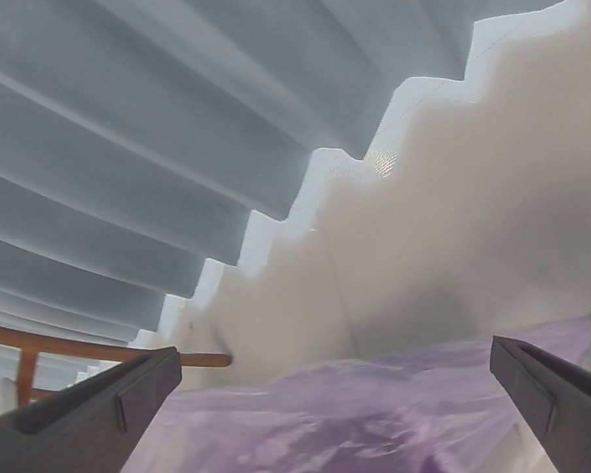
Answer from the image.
distance camera the surface at [231, 10]
Answer: Roughly 361mm.
depth of the surface at [184, 194]
Answer: Roughly 586mm.
what's the real distance the surface at [560, 184] to the surface at [184, 194]
Answer: Roughly 575mm.
Can you see whether the surface at [227, 204] or the surface at [552, 98] is farther from the camera?
Answer: The surface at [227, 204].
